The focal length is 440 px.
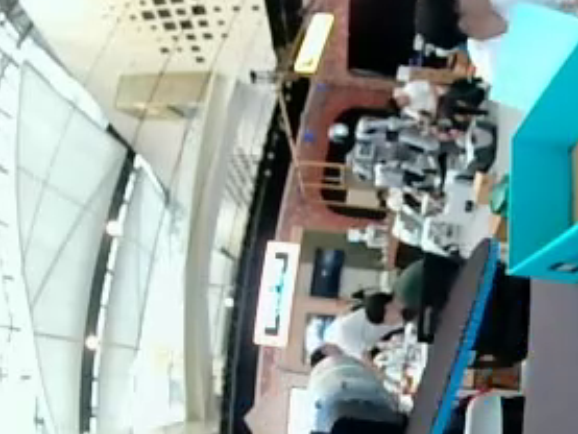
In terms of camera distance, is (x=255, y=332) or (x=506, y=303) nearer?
(x=506, y=303)

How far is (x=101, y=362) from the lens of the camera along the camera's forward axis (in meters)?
5.67

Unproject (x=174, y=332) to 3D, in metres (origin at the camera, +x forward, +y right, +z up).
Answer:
(6.898, -1.953, -1.742)

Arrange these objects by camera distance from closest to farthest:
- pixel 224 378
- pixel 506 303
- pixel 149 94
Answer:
pixel 506 303, pixel 149 94, pixel 224 378

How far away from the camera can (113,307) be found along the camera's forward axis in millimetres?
6048

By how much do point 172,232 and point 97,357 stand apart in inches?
86.54

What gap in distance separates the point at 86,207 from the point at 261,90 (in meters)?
3.60

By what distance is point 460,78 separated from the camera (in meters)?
5.02

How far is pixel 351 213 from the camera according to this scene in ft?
24.75

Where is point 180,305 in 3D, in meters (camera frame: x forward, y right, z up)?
(6.969, -1.818, -1.324)

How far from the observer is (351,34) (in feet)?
21.20

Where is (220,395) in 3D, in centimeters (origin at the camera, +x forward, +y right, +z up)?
(714.0, -133.0, -293.2)

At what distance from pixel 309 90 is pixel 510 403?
23.338 ft

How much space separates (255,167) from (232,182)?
18.38 inches

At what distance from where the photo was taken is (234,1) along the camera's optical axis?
606.9 centimetres

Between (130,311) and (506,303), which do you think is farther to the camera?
(130,311)

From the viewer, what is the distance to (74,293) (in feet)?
18.13

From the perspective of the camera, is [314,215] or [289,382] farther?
[314,215]

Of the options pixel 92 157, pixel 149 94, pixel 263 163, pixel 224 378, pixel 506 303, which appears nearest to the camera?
pixel 506 303

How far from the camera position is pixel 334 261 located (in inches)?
287.68

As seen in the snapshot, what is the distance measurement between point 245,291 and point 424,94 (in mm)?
4422

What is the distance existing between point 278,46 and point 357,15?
1416 mm

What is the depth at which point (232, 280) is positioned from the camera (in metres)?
7.56
